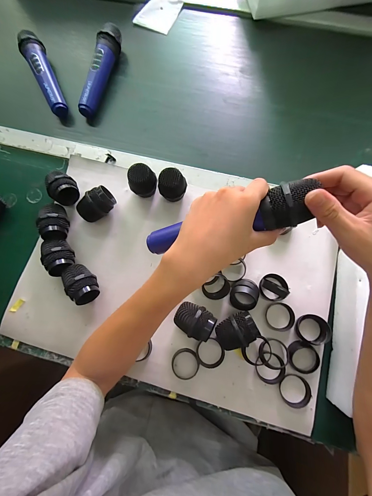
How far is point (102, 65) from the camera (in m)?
0.45
